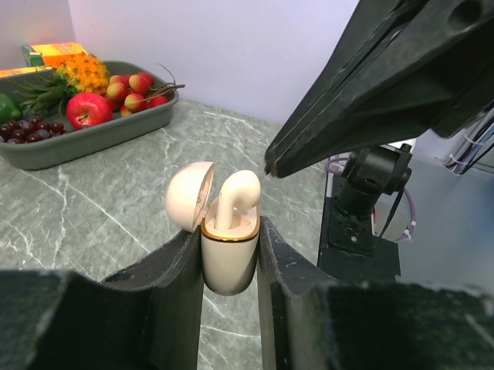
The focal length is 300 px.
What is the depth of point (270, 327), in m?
0.073
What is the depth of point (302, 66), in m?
0.685
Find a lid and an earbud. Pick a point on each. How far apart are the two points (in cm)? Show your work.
Lid: pixel (189, 188), depth ≈ 11.0 cm
Earbud: pixel (241, 189), depth ≈ 11.3 cm
Difference in the image plane ≈ 1.9 cm
Depth difference = 11.3 - 11.0 = 0.3 cm
Distance = sqrt(difference in the image plane^2 + depth difference^2) = sqrt(1.9^2 + 0.3^2) = 1.9 cm
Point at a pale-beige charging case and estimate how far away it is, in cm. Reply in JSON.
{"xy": [228, 250], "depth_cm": 10.7}
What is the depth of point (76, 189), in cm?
48.0
